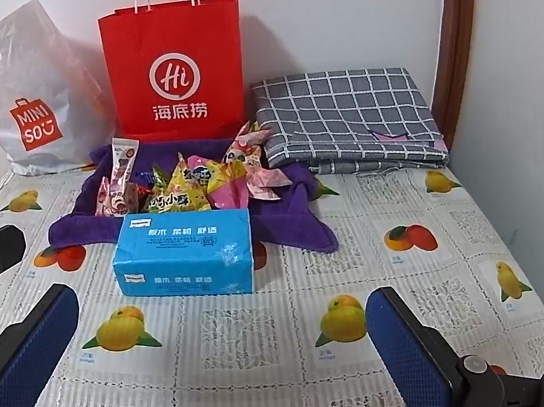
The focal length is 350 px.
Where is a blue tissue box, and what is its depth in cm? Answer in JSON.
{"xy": [201, 252], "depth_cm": 36.8}
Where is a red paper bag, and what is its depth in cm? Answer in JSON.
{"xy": [173, 58], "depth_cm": 53.5}
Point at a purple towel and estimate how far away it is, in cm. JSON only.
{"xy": [283, 221], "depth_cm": 43.6}
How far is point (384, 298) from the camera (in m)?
0.103
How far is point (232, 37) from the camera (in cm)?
52.0
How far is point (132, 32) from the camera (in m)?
0.508
